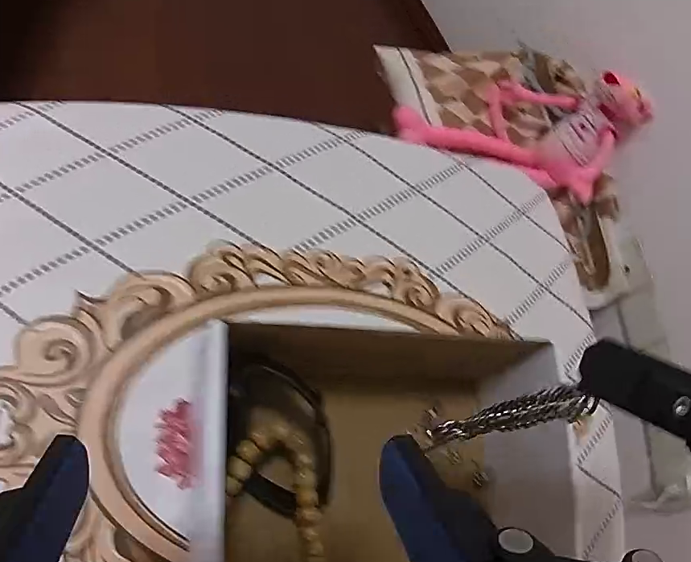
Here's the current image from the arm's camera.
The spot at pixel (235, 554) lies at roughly 20.2cm from the camera.
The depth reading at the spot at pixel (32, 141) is 25.4cm.
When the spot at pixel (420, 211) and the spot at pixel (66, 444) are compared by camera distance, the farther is the spot at pixel (420, 211).
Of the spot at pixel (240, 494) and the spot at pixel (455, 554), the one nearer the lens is the spot at pixel (455, 554).
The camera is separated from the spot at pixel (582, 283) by 77.7cm.
